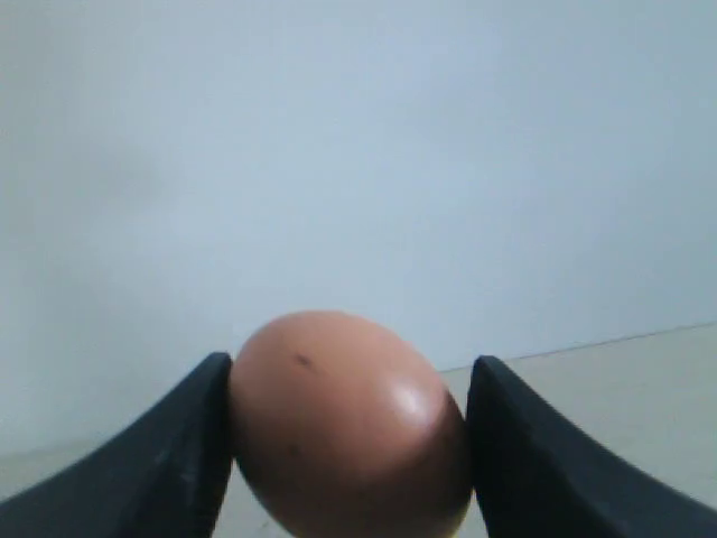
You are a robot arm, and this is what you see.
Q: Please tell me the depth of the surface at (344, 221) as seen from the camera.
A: 456 mm
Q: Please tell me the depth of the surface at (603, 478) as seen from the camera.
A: 72 mm
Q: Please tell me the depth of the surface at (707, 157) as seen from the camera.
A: 470 mm
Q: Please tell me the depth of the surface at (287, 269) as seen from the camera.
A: 470 mm
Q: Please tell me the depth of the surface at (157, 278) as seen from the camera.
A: 463 mm
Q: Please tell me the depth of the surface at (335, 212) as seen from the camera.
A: 451 mm
